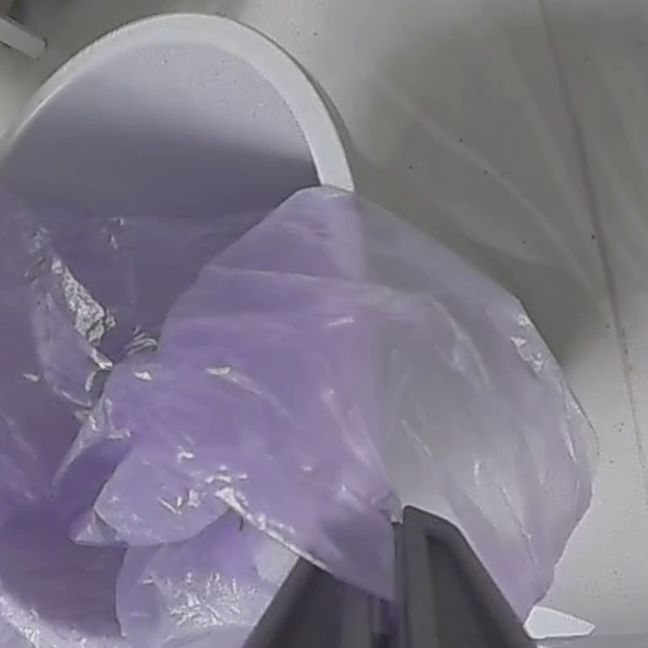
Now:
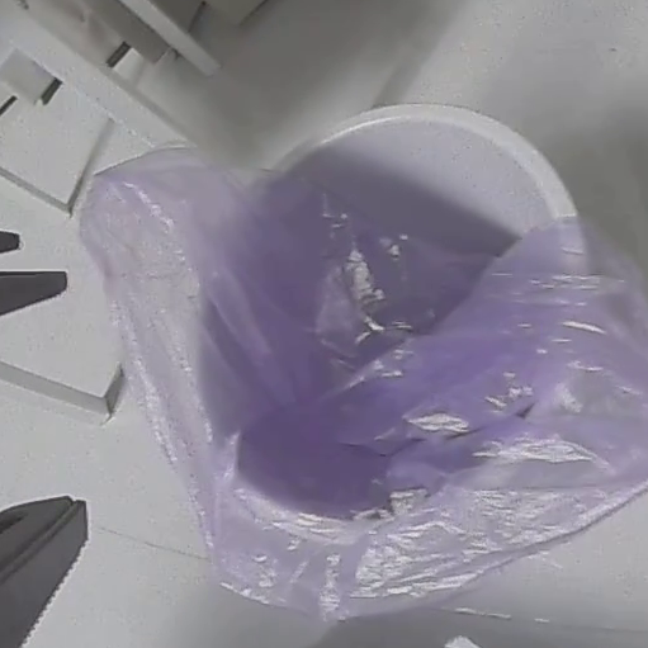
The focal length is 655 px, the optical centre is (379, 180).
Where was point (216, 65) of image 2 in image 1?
[41, 45]
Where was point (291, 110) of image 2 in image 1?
hidden
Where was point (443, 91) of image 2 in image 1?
[274, 18]
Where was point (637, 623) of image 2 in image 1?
[596, 627]
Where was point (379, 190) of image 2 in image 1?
[145, 152]
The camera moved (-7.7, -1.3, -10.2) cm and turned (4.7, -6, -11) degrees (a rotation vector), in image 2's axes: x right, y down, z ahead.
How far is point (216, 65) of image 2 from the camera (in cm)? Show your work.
Match in image 1: (41, 45)
Lens distortion: too large to triangulate
Depth ≈ 93.3 cm
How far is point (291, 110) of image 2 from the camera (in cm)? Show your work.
Match in image 1: hidden, so can't triangulate
Depth ≈ 80.7 cm
